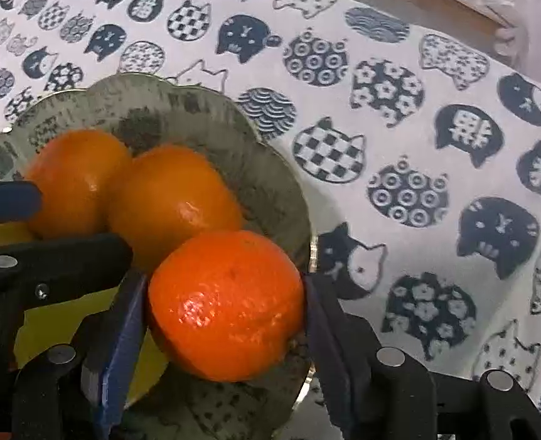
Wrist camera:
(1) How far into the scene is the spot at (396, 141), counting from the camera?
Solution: Depth: 19.5 cm.
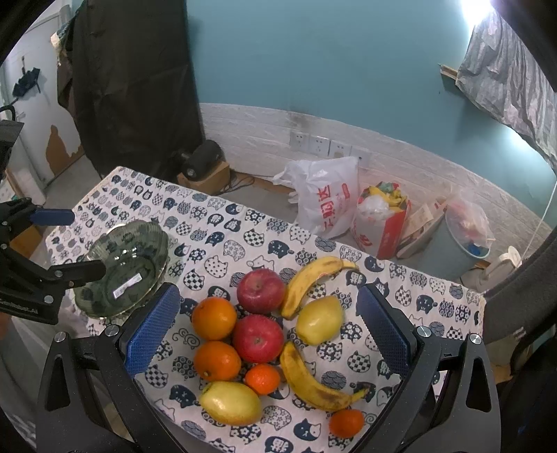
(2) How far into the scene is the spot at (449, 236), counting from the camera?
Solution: Depth: 52.6 cm.
